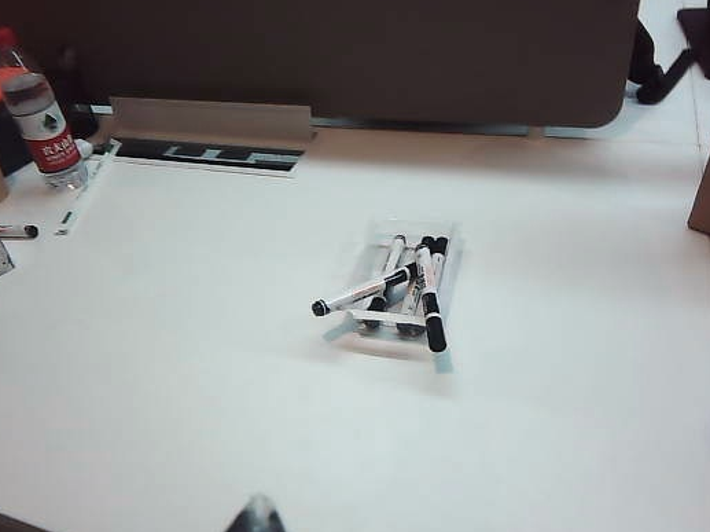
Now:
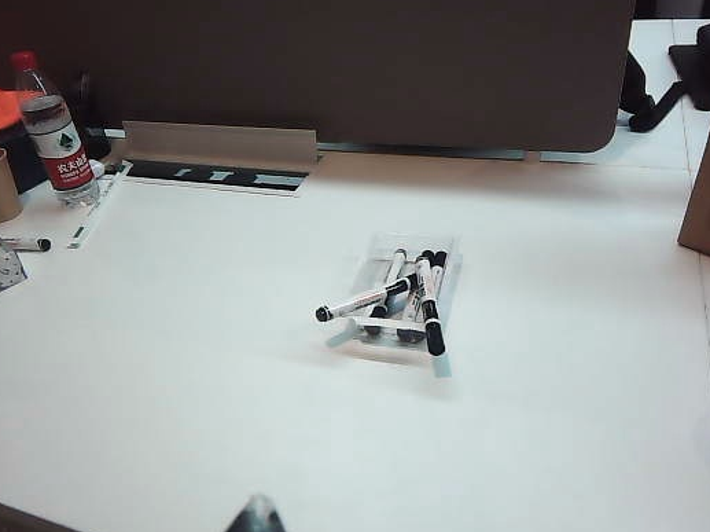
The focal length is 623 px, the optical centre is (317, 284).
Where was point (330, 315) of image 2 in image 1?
[327, 309]
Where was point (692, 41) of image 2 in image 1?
[702, 5]
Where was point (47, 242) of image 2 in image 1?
[34, 229]
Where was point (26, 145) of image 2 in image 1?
[9, 125]
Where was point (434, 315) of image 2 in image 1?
[435, 309]
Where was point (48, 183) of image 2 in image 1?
[34, 165]
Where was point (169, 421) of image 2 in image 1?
[163, 422]
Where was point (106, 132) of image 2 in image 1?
[93, 109]
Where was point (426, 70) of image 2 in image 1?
[425, 43]
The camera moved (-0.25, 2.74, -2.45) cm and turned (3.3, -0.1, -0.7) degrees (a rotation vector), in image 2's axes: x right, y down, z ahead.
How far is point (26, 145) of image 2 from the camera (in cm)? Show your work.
Match in image 1: (9, 125)
Lens distortion: small
Corrected for the turn = (9, 125) rotated by (-3.3, 0.1, 0.7) degrees = (16, 159)
Shift in y = 159 - 145 = 14 px
Pixels from centre = 159 - 284 = -125 px
Depth = (focal length * move down - pixels from centre * move ahead) / shift = (623 * 2.74 - (-125) * (-2.45)) / 14 = (1707.02 - 306.25) / 14 = 1400.77 / 14 = 100.1 cm
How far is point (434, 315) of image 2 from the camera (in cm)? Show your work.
Match in image 1: (435, 309)
Lens distortion: small
Corrected for the turn = (435, 309) rotated by (-3.3, 0.1, 0.7) degrees = (436, 347)
Shift in y = 347 - 315 = 32 px
Pixels from centre = 347 - 284 = 63 px
Depth = (focal length * move down - pixels from centre * move ahead) / shift = (623 * 2.74 - 63 * (-2.45)) / 32 = (1707.02 - (-154.35)) / 32 = 1861.37 / 32 = 58.2 cm
